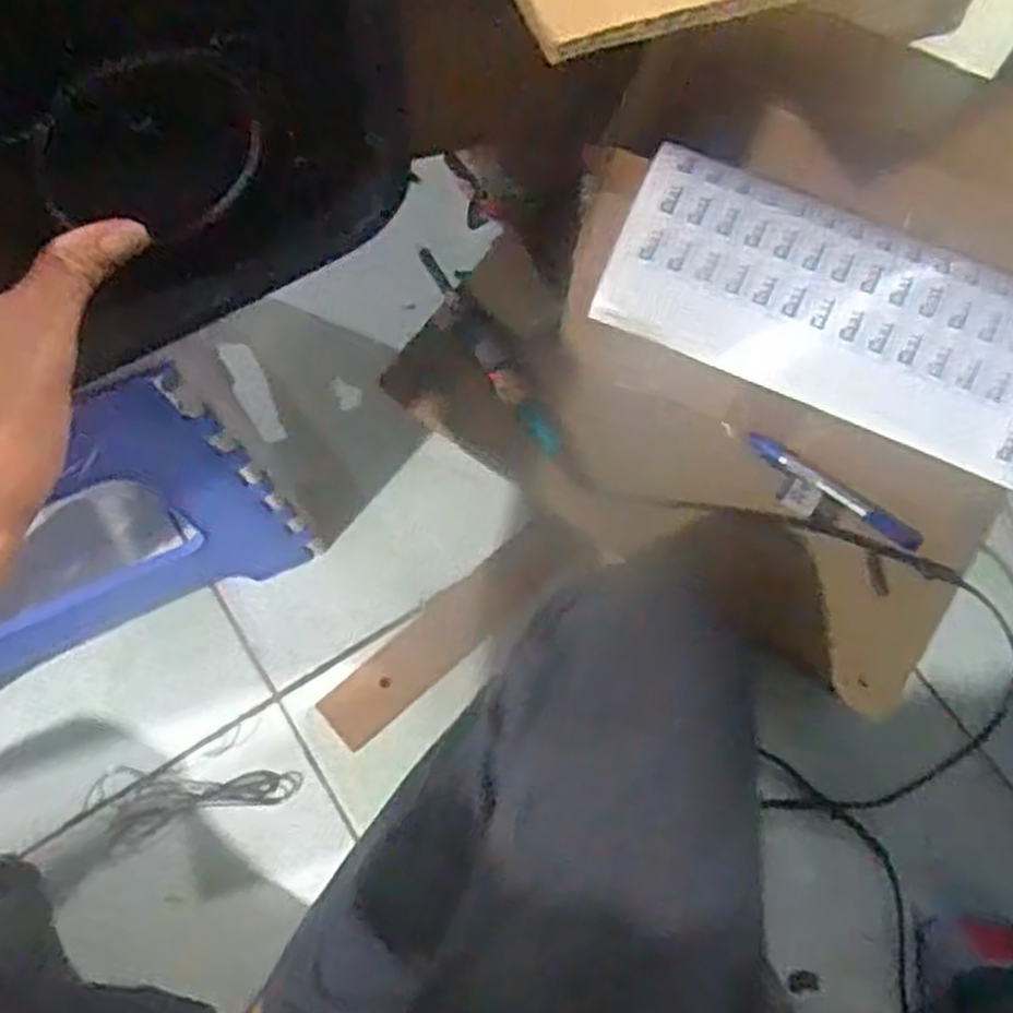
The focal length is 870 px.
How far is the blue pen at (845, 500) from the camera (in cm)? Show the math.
Edge pixels: (747, 435), (919, 547)
Real span across the view: about 13.8 cm
Span in the image = sqrt((919 - 747)^2 + (547 - 435)^2) = 205 px
Distance from the camera = focal length * real span / span in the image = 870 * 13.8 / 205 = 58.6 cm
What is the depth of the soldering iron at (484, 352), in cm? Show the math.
Edge pixels: (426, 248), (559, 455)
Real span across the view: about 17.3 cm
Span in the image = sqrt((559 - 426)^2 + (455 - 248)^2) = 246 px
Distance from the camera = focal length * real span / span in the image = 870 * 17.3 / 246 = 61.2 cm
